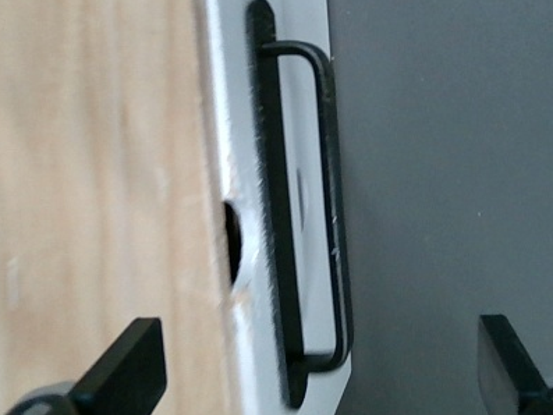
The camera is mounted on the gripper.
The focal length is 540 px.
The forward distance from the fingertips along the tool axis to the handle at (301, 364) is 0.11 meters.
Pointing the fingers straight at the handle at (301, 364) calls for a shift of 0.02 meters to the left and 0.06 meters down.
